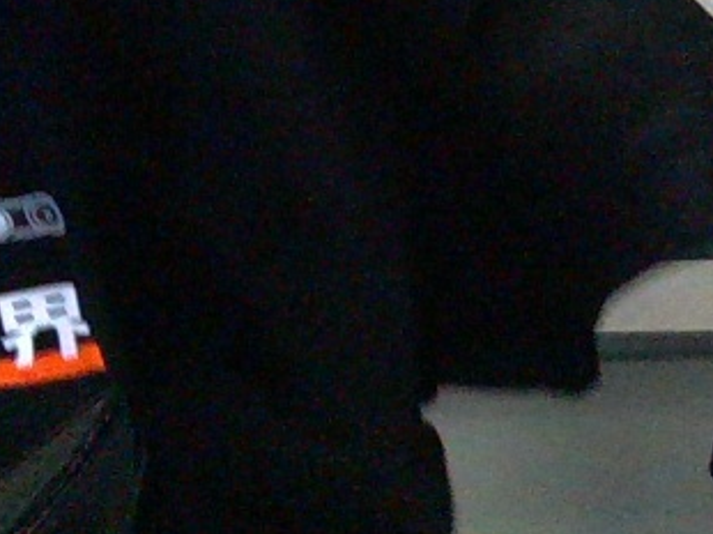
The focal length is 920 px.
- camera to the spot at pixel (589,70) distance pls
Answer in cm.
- That's 25.0cm.
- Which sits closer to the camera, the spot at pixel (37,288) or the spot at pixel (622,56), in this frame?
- The spot at pixel (622,56) sits closer.
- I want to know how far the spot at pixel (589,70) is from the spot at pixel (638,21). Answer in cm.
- Roughly 2.0cm.
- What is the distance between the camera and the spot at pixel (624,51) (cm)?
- I'd estimate 24.9cm.
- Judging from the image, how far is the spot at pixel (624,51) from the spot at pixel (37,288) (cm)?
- Approximately 20.1cm.
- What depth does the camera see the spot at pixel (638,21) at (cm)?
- Estimated at 24.9cm.
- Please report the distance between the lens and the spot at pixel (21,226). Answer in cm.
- Maybe 29.6cm.
